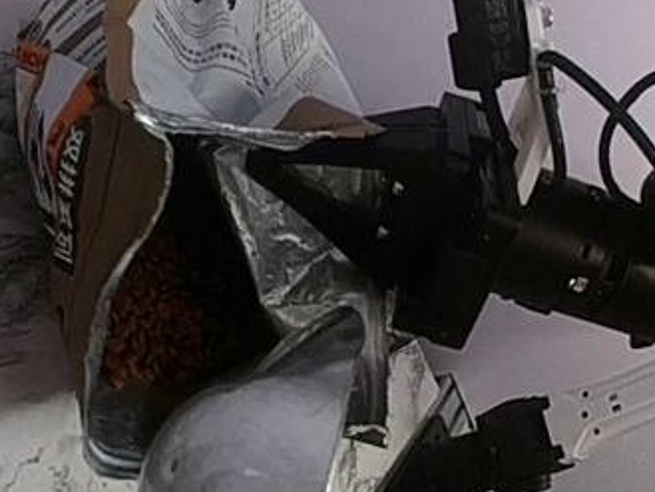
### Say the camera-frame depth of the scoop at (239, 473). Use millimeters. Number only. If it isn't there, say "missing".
111

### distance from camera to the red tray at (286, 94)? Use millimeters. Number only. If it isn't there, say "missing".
missing

